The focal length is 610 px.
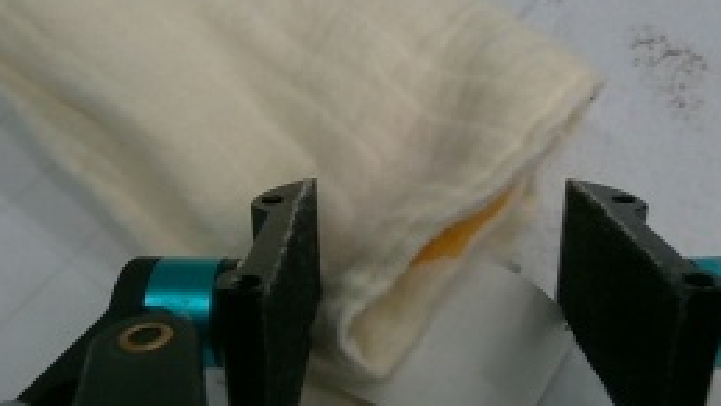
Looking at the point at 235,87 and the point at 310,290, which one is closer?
the point at 310,290

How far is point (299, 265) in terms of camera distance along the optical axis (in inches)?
3.22

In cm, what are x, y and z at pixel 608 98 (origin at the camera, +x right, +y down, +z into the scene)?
(5.5, -2.3, 13.3)

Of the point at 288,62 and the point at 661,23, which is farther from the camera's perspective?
the point at 661,23

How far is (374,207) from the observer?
0.333 ft

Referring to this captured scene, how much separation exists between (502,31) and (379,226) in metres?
0.048

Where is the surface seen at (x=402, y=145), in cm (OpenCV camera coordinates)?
(0.7, -1.0, 10.6)

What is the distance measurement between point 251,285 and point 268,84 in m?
0.059

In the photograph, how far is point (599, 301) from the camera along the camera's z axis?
0.081 m

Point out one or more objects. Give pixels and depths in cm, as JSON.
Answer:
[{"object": "white label", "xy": [471, 362], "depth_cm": 9.4}, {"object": "cloth", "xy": [207, 57], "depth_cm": 12.4}]

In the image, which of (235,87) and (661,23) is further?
(661,23)

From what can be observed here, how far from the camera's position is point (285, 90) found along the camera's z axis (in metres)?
0.116

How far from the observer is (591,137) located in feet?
0.420

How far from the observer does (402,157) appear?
0.105 metres

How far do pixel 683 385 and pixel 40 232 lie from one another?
0.113m

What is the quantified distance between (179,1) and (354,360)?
3.61 inches

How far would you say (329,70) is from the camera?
0.382ft

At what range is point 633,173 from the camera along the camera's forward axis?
12.3 cm
